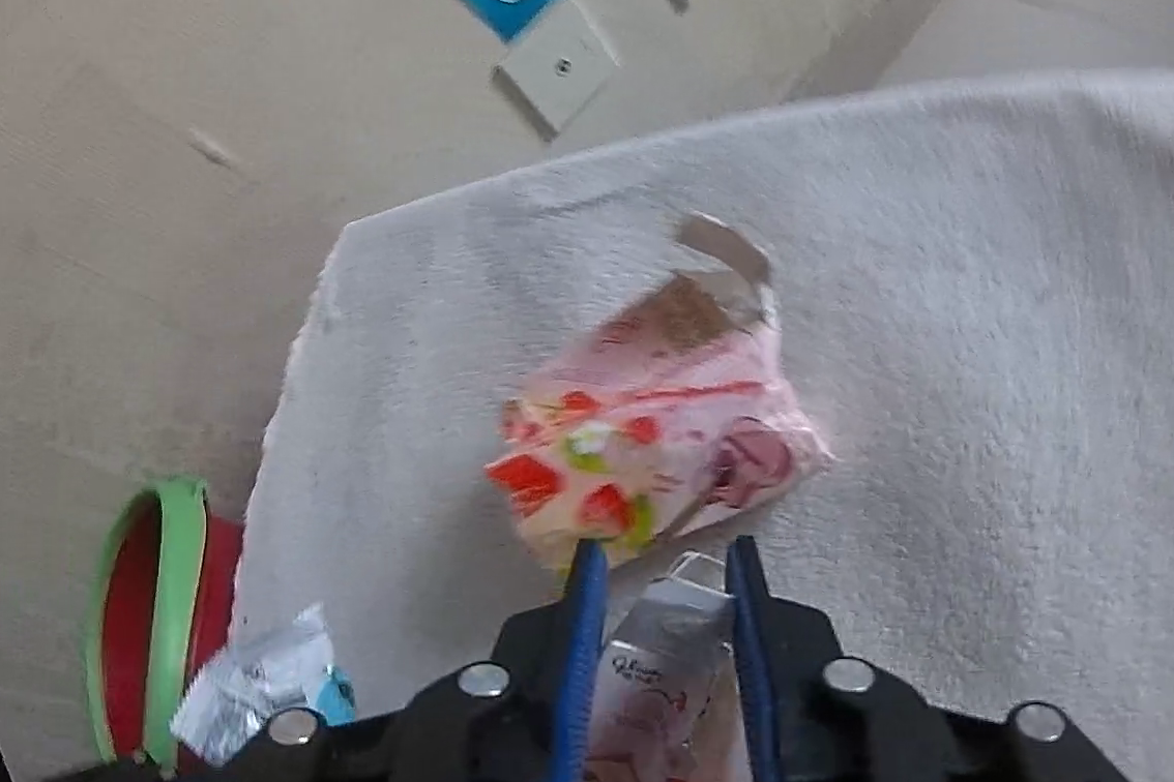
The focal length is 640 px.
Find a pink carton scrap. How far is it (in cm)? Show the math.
Pixel: (667, 423)
Edge pixels: (508, 450), (780, 337)
Size in pixels = √((780 − 508)² + (450 − 337)²) = 295 px
True size ≈ 6.9 cm
Depth = focal length × true size ÷ size in pixels = 640 × 6.9 ÷ 295 = 15.0 cm
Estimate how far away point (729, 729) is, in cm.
10.7
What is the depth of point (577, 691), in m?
0.081
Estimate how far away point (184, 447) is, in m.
0.398
